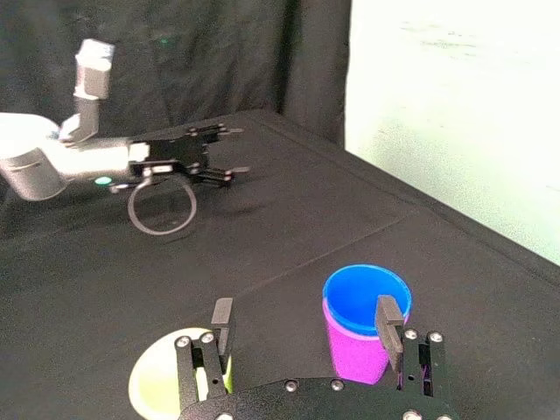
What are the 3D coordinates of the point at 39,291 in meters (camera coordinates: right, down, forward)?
(-0.291, 0.091, 0.408)

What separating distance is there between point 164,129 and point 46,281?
52.6cm

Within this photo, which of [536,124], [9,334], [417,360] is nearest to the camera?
[417,360]

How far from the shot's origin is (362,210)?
0.511 metres

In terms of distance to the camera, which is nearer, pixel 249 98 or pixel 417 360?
pixel 417 360

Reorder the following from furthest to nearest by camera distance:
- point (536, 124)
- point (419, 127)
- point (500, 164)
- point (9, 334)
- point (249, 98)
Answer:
point (249, 98) > point (419, 127) > point (500, 164) > point (536, 124) > point (9, 334)

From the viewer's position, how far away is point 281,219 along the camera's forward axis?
505 mm

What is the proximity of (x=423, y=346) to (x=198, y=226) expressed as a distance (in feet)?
1.311

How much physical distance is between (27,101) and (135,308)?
1.961ft

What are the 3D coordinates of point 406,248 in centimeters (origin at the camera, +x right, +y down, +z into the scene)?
(15.6, 4.2, 43.6)

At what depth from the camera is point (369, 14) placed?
2.892 ft

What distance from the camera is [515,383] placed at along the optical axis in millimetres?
288

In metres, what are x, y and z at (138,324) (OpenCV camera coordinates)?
(-0.153, 0.115, 0.362)

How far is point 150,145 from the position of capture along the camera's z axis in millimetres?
448

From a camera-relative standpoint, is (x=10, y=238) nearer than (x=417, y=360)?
No

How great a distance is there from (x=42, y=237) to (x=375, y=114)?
845 mm

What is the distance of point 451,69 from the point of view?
725mm

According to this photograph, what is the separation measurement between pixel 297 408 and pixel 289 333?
23.4cm

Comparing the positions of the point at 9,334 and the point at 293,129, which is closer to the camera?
the point at 9,334

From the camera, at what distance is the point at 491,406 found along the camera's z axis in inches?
10.80

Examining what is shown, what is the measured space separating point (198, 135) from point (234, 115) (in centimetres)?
45.7

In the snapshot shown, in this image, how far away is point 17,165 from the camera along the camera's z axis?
38.9 centimetres

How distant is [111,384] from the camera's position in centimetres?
30.8
